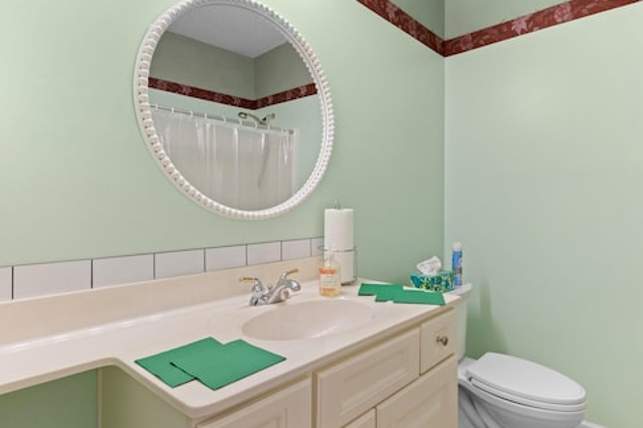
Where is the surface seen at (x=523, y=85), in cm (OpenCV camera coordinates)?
(105, -67, 181)

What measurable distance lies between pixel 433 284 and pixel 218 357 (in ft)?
3.45

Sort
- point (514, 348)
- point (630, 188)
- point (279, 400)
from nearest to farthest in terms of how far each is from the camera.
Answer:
point (279, 400) < point (630, 188) < point (514, 348)

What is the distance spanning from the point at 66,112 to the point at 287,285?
2.35ft

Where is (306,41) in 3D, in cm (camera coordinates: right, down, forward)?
(-5, -64, 135)

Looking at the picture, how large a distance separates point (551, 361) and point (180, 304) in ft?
5.75

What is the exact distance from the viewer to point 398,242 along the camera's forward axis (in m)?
1.79

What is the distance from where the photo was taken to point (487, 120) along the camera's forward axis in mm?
1938

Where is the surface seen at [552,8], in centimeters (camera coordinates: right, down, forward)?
(114, -101, 171)

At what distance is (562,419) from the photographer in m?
1.26

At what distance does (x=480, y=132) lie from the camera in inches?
77.4

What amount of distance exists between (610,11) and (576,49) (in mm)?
188

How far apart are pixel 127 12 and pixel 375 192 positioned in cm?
110

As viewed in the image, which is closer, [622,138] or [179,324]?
[179,324]

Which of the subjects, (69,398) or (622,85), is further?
(622,85)

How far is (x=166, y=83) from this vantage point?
3.42 ft

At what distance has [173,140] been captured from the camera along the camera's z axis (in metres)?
1.06

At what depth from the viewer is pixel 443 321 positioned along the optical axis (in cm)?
113

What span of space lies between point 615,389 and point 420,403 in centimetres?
121

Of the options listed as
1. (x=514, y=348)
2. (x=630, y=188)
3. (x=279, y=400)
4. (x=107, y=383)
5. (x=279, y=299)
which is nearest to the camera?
(x=279, y=400)

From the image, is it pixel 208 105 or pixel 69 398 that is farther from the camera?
pixel 208 105

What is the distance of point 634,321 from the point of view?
152cm

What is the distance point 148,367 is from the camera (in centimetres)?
70
